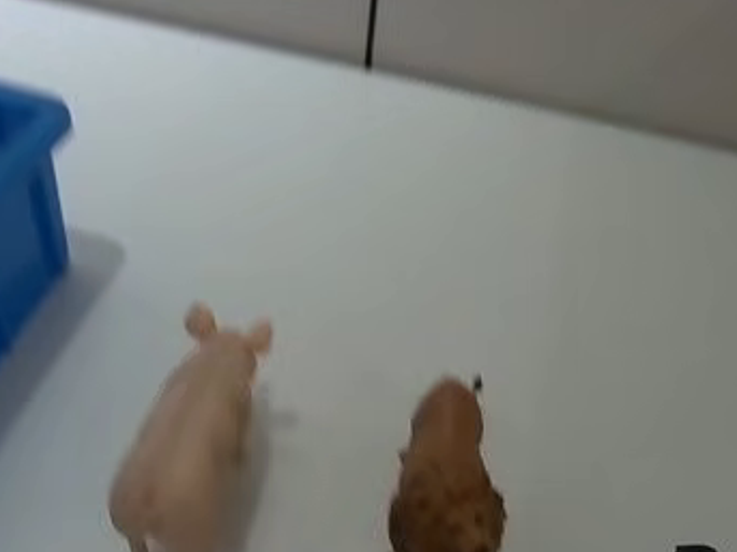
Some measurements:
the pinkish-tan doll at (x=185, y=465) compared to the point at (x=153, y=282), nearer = The pinkish-tan doll at (x=185, y=465)
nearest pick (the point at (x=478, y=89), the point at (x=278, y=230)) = The point at (x=278, y=230)
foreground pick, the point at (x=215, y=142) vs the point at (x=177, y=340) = The point at (x=177, y=340)
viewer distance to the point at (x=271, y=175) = 17.5 in
